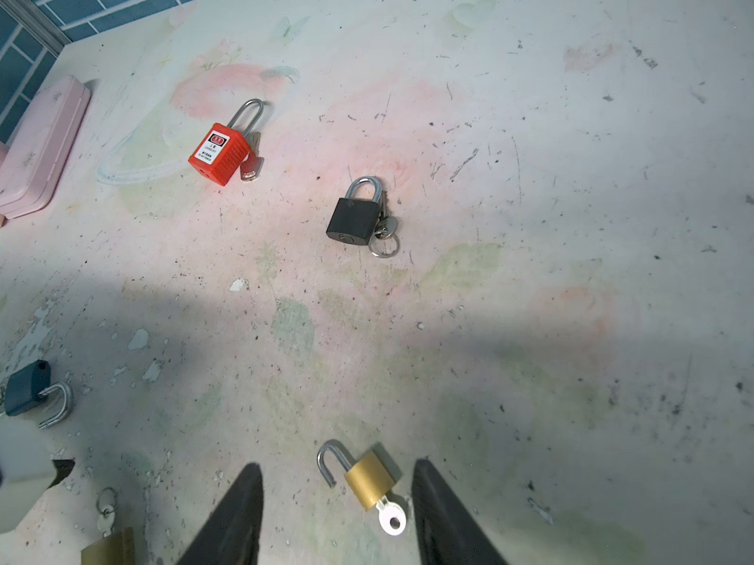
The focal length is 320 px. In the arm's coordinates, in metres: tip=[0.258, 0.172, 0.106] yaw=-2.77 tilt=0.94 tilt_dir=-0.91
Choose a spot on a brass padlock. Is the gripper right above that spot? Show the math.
Brass padlock: pixel (369, 482)
Where the gripper would land: (392, 463)
Gap right in the picture ≈ -0.011 m
Gap up in the picture ≈ -0.008 m
Picture right, in the arm's axes = (cos(yaw), sin(yaw)) = (cos(-2.77), sin(-2.77)) = (-0.932, -0.363)
Picture up, in the arm's axes = (-sin(yaw), cos(yaw)) = (0.363, -0.932)
Move = gap right × picture right + gap up × picture up = -0.011 × (-0.932, -0.363) + (-0.008) × (0.363, -0.932) = (0.007, 0.011) m
Goal = tip + move = (0.258, 0.172) + (0.007, 0.011) = (0.265, 0.183) m
Length of the move = √(0.007² + 0.011²) = 0.013 m
Lined up (within 0.02 m)? 0.013 < 0.02, so yes
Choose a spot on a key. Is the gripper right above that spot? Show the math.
Key: pixel (391, 521)
Where the gripper would land: (392, 463)
Gap right in the picture ≈ -0.003 m
Gap up in the picture ≈ -0.026 m
Picture right, in the arm's axes = (cos(yaw), sin(yaw)) = (cos(-2.77), sin(-2.77)) = (-0.932, -0.363)
Picture up, in the arm's axes = (-sin(yaw), cos(yaw)) = (0.363, -0.932)
Move = gap right × picture right + gap up × picture up = -0.003 × (-0.932, -0.363) + (-0.026) × (0.363, -0.932) = (-0.007, 0.025) m
Goal = tip + move = (0.258, 0.172) + (-0.007, 0.025) = (0.251, 0.197) m
Length of the move = √((-0.007)² + 0.025²) = 0.026 m
Lined up (within 0.02 m)? 0.026 ≥ 0.02, so no
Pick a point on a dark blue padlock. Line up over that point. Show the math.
Dark blue padlock: pixel (28, 388)
Where the gripper would land: (392, 463)
Gap right in the picture ≈ -0.314 m
Gap up in the picture ≈ 0.054 m
Picture right, in the arm's axes = (cos(yaw), sin(yaw)) = (cos(-2.77), sin(-2.77)) = (-0.932, -0.363)
Picture up, in the arm's axes = (-sin(yaw), cos(yaw)) = (0.363, -0.932)
Move = gap right × picture right + gap up × picture up = -0.314 × (-0.932, -0.363) + 0.054 × (0.363, -0.932) = (0.312, 0.064) m
Goal = tip + move = (0.258, 0.172) + (0.312, 0.064) = (0.570, 0.236) m
Length of the move = √(0.312² + 0.064²) = 0.318 m
Lined up before the move (within 0.02 m)? 0.318 ≥ 0.02, so no
